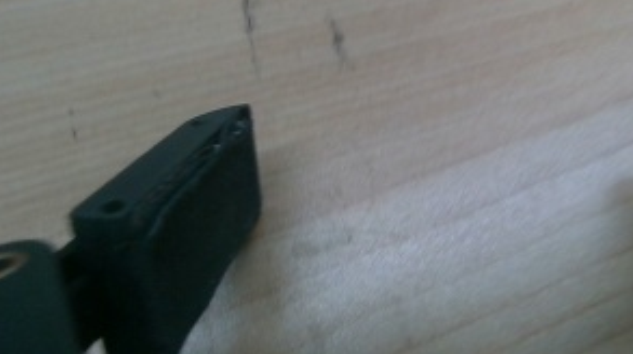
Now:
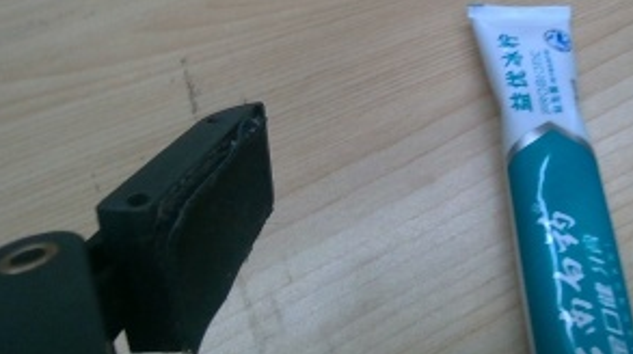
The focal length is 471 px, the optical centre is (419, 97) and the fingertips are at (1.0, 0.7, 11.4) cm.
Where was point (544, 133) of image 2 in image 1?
out of view
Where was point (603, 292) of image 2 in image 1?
out of view
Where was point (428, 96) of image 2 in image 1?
[632, 49]
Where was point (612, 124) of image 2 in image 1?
out of view
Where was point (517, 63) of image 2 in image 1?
out of view
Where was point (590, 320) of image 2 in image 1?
out of view
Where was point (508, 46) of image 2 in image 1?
out of view
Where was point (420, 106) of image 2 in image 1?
[619, 64]
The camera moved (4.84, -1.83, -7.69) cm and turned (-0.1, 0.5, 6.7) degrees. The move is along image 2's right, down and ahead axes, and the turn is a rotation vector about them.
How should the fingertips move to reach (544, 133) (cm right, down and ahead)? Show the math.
Match in image 1: out of view, so can't triangulate
Depth ≈ 16.9 cm
Right of the camera = (x − centre x) × depth ÷ focal length = (544 − 419) × 16.9 ÷ 471 = 4.5 cm
Down from the camera = (y − centre y) × depth ÷ focal length = (133 − 97) × 16.9 ÷ 471 = 1.3 cm
Offset = (right, down, depth) − fingertips = (4.5, 1.3, 16.9) − (1.0, 0.7, 11.4) = (3.5, 0.6, 5.5) cm
If I closed now, would that point be between the fingertips? no
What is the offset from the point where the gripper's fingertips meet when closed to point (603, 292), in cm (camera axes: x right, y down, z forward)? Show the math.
Match in image 1: out of view, so can't triangulate
Depth ≈ 14.1 cm
Right of the camera = (x − centre x) × depth ÷ focal length = (603 − 419) × 14.1 ÷ 471 = 5.5 cm
Down from the camera = (y − centre y) × depth ÷ focal length = (292 − 97) × 14.1 ÷ 471 = 5.8 cm
Offset = (right, down, depth) − fingertips = (5.5, 5.8, 14.1) − (1.0, 0.7, 11.4) = (4.5, 5.1, 2.7) cm
If I closed now, would that point be between the fingertips? no
